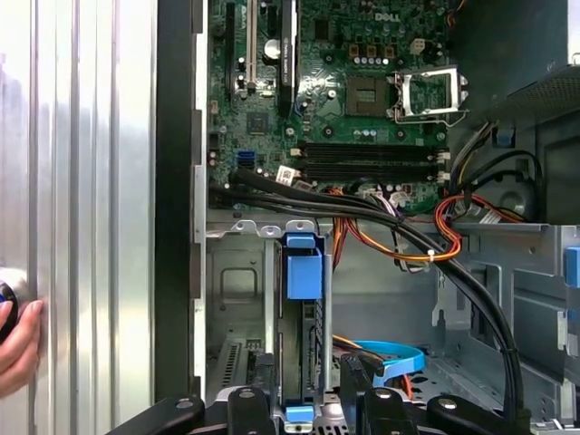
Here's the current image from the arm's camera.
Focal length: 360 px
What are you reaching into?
An open desktop computer case
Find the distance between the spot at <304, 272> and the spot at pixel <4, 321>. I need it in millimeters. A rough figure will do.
293
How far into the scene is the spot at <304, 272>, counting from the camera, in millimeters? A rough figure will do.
219
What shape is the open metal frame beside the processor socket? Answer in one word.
Rectangular
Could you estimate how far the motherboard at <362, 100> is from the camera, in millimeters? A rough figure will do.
363
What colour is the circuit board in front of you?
The circuit board is green.
